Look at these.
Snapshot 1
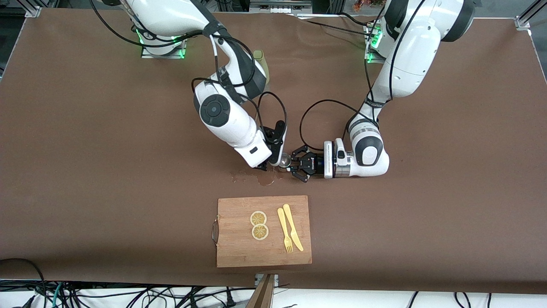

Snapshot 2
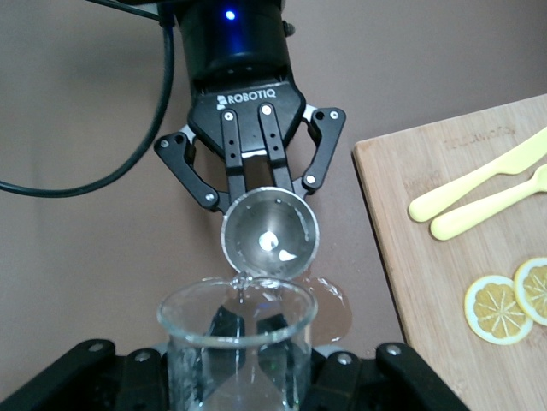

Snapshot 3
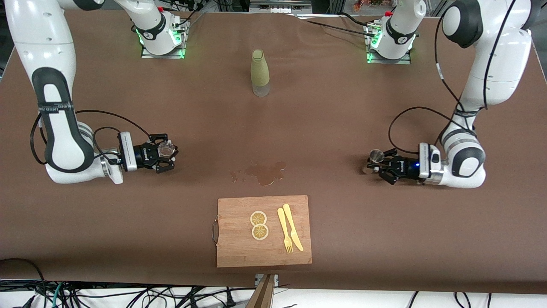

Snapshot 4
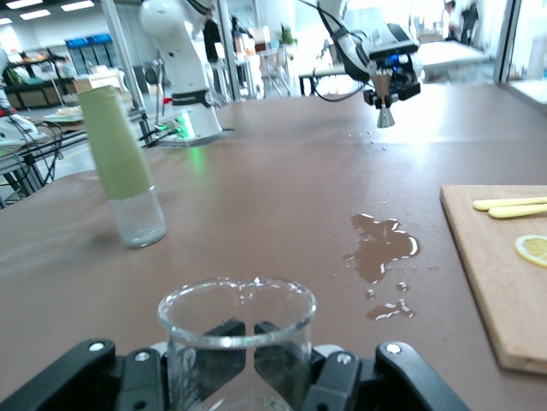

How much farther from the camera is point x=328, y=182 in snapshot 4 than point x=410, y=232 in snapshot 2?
33.7 centimetres.

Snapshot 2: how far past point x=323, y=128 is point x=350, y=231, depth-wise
12.5 centimetres.

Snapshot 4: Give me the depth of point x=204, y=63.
101.0 centimetres.

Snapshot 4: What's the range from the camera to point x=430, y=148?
74.5 centimetres.

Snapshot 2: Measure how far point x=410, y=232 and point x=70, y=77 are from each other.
42.3 centimetres.

